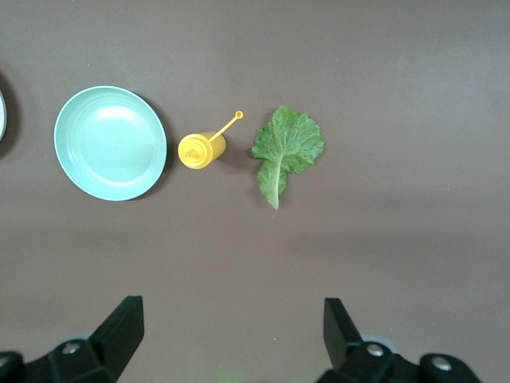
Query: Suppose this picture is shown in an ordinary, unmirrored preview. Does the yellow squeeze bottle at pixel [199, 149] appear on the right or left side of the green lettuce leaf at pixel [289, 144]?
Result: left
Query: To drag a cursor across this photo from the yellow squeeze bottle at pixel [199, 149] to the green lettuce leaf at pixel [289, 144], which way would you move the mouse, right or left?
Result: right
